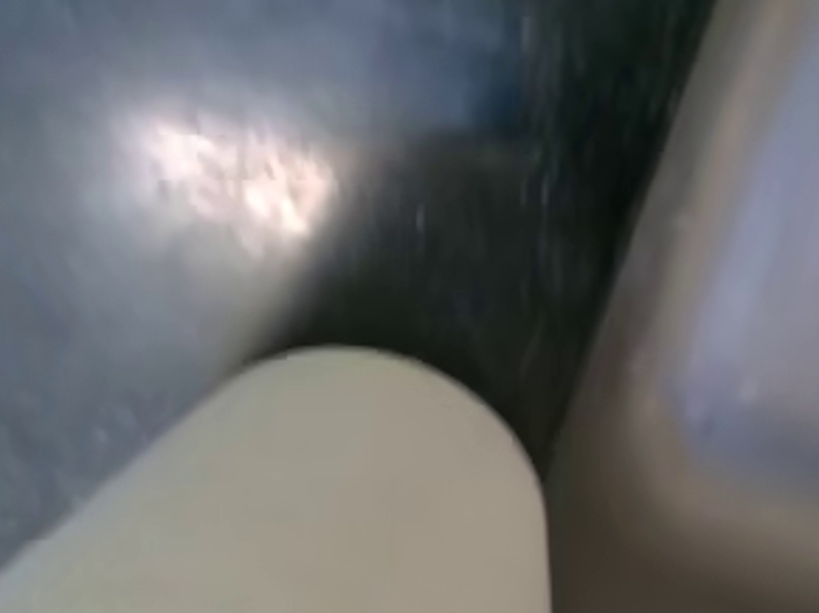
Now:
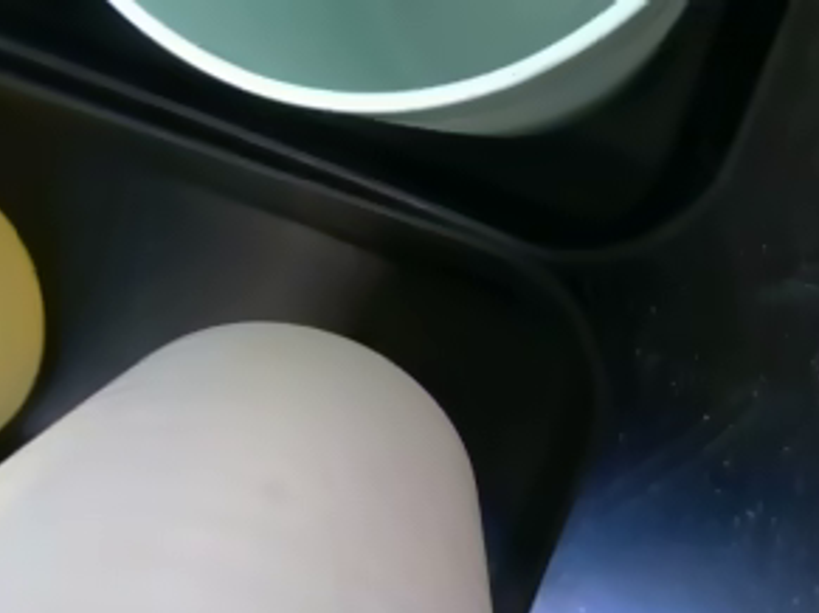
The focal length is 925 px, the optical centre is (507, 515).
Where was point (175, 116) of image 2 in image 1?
out of view
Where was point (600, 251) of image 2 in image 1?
out of view
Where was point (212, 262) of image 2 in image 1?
out of view
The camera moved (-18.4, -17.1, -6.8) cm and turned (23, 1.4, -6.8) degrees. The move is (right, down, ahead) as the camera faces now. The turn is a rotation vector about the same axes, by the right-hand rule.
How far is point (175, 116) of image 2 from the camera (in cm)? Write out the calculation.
In image 1: out of view, so can't triangulate
Depth by eye ~ 17.1 cm
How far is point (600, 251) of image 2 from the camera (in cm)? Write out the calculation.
In image 1: out of view, so can't triangulate
Depth by eye ~ 16.5 cm
